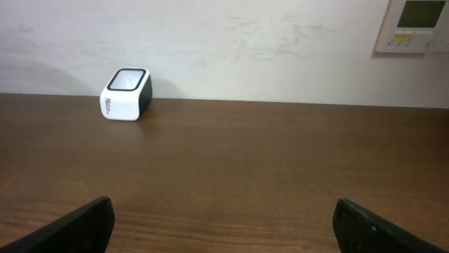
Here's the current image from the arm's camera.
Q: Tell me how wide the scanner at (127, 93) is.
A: About 4.6 inches
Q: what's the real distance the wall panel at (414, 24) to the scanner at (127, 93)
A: About 25.6 inches
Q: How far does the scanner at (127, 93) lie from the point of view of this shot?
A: About 19.8 inches
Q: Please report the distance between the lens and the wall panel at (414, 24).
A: About 19.5 inches
